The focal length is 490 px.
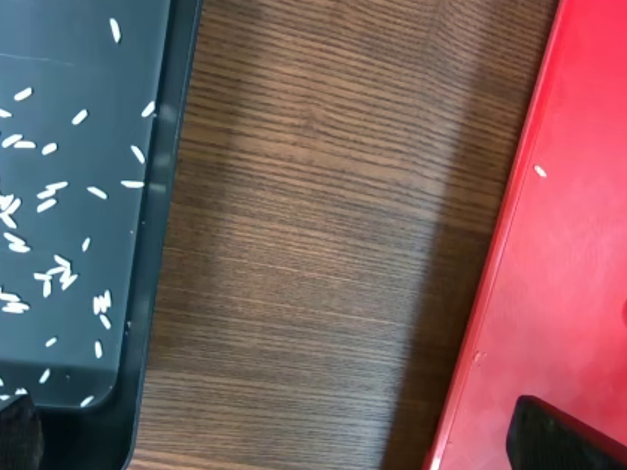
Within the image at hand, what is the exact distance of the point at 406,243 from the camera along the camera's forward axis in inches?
7.75

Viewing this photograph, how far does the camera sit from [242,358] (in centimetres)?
19.0

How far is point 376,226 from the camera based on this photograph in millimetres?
192

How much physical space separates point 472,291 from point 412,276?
0.095 ft

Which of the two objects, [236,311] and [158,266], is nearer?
[158,266]

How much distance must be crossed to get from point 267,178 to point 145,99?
0.163 ft

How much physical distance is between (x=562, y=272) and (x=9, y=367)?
0.225 m

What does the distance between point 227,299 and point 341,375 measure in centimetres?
5.9

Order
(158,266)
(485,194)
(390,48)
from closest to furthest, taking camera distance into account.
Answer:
(158,266)
(390,48)
(485,194)

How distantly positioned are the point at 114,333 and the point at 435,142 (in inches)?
5.53

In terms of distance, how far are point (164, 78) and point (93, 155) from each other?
35 millimetres

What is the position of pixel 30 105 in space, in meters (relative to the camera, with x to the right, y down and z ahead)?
(-0.091, -0.042, 0.150)

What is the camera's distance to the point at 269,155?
0.176 metres

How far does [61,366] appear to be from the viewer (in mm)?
170

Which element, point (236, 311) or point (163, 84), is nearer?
point (163, 84)

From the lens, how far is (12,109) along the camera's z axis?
5.85 inches

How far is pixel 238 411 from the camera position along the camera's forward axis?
194 millimetres

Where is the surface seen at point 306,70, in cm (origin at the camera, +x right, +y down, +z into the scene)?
(-0.3, -5.8, 17.2)

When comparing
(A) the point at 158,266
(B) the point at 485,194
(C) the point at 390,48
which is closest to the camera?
(A) the point at 158,266

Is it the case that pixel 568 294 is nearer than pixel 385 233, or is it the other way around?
pixel 385 233

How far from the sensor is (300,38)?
169 mm

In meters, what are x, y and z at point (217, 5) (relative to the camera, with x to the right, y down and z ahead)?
(-0.032, -0.076, 0.160)

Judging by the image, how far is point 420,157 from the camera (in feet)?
0.625
